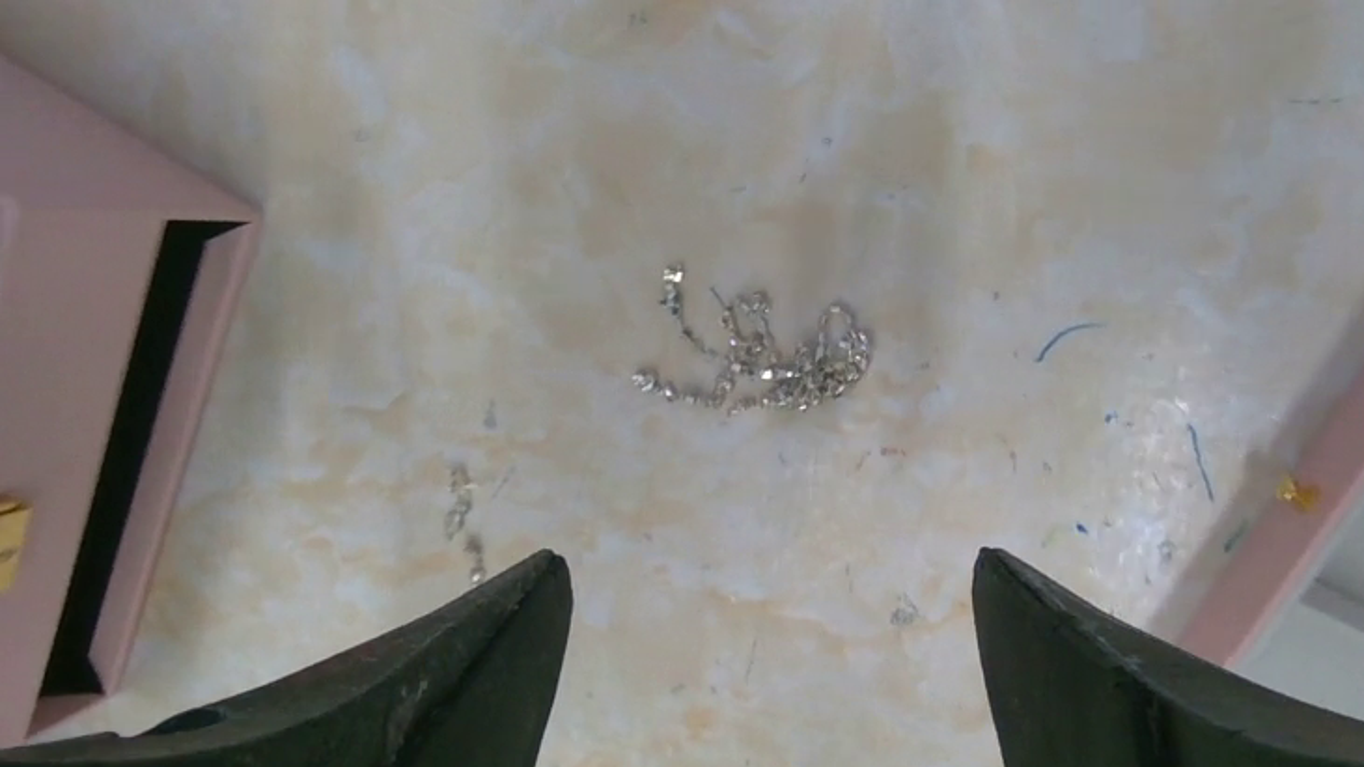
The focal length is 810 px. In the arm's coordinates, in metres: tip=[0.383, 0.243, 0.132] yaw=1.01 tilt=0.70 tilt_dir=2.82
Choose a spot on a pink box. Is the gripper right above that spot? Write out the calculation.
Pink box: at (129, 241)
Going straight down, the gripper lands at: (845, 451)
Error right in the image ≈ -0.205 m
Error up in the image ≈ 0.064 m
Image right, in the arm's axes = (cos(yaw), sin(yaw)) = (cos(1.01), sin(1.01)) = (0.532, 0.847)
Image up, in the arm's axes = (-sin(yaw), cos(yaw)) = (-0.847, 0.532)
Move = error right × image right + error up × image up = -0.205 × (0.532, 0.847) + 0.064 × (-0.847, 0.532) = (-0.163, -0.140) m
New position = tip + move = (0.383, 0.243) + (-0.163, -0.140) = (0.220, 0.103) m
Distance to move = √((-0.163)² + (-0.140)²) = 0.215 m
Lined up (within 0.02 m)? 0.215 ≥ 0.02, so no
